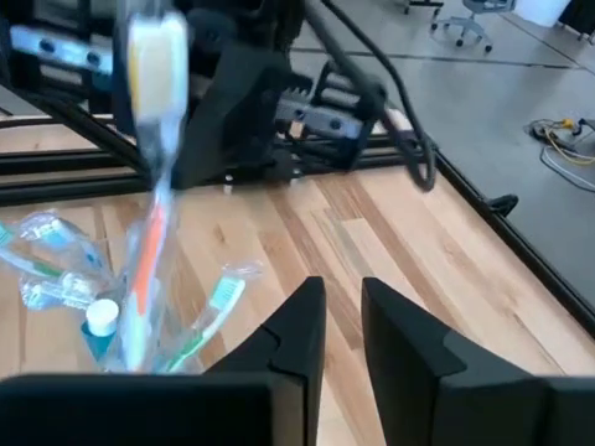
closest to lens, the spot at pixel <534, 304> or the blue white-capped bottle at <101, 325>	The blue white-capped bottle at <101, 325>.
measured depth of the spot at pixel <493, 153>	2891 mm.
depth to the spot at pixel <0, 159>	492 mm.
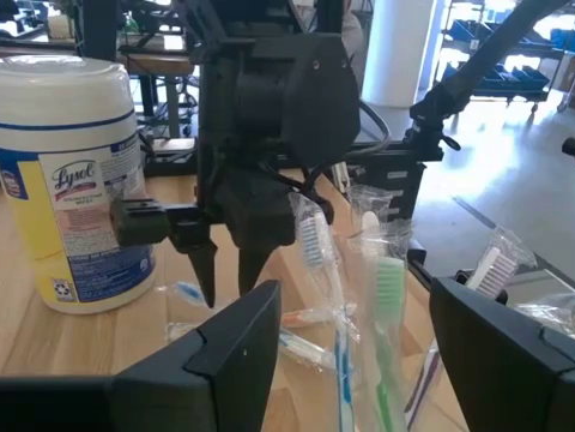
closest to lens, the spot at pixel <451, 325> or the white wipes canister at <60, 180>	The spot at pixel <451, 325>.
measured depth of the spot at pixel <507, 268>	201 mm.
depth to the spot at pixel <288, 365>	332 mm.
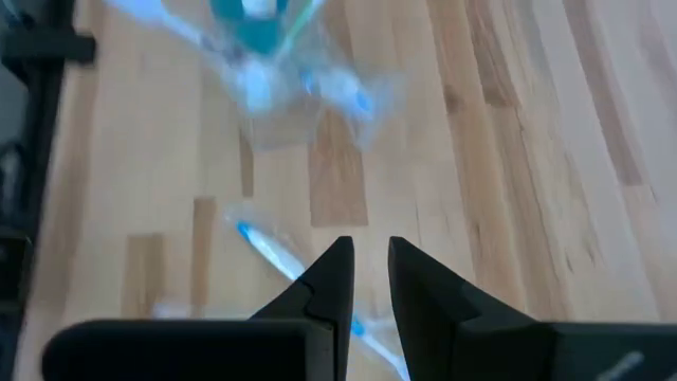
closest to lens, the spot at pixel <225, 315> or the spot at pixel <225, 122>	The spot at pixel <225, 315>.
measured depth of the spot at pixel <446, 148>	312 mm.
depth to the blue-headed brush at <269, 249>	250 mm.
